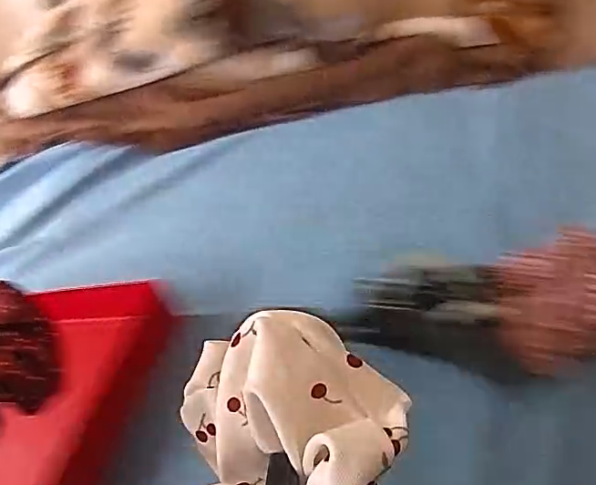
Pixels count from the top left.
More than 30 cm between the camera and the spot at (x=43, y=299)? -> yes
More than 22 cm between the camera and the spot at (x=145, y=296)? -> yes
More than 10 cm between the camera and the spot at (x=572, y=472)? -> yes
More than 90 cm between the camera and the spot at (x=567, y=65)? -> no
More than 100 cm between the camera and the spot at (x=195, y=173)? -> no
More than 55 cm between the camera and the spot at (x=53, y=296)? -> no
